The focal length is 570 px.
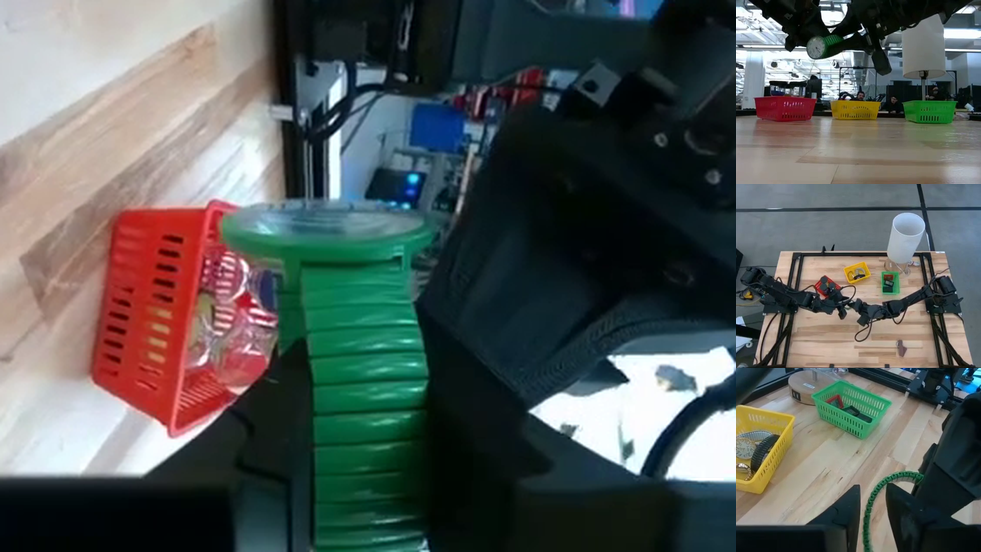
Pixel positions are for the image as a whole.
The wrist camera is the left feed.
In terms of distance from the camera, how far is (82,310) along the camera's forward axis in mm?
258

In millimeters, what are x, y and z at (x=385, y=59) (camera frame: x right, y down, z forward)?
(12, -159, 419)

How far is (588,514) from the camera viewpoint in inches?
1.90

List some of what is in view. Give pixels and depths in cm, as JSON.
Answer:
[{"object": "green strap", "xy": [362, 422], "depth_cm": 8.4}]

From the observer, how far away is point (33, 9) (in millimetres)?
196

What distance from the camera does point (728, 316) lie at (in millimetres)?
111

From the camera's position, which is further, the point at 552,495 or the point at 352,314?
the point at 352,314

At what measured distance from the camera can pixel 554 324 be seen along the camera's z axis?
0.120 metres

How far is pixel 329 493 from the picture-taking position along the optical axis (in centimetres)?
8.1

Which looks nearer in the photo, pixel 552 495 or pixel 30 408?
pixel 552 495

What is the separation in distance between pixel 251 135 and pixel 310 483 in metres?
0.364

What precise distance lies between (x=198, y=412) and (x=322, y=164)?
33.2 centimetres

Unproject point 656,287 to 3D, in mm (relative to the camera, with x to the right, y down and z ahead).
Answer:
(56, 2, 117)

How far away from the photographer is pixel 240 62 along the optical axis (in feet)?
1.218

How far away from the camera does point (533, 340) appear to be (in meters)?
0.119

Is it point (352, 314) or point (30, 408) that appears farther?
point (30, 408)

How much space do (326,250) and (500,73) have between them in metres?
0.344

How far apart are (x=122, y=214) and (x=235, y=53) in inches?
6.13
